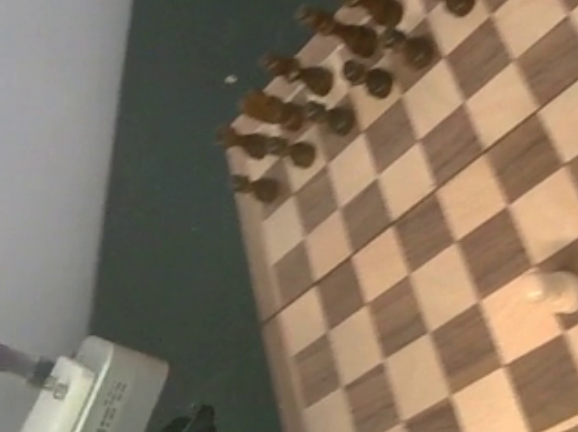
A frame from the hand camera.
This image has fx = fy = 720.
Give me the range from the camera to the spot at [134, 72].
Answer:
About 69.1 centimetres
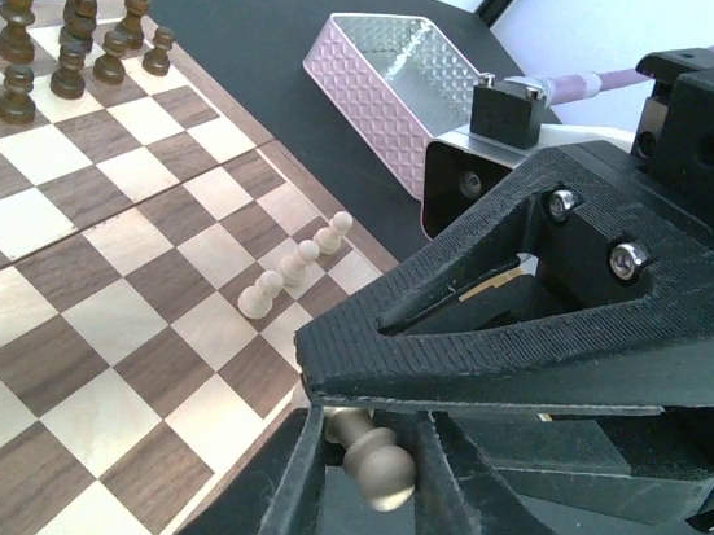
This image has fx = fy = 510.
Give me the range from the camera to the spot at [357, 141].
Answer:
About 42.8 centimetres
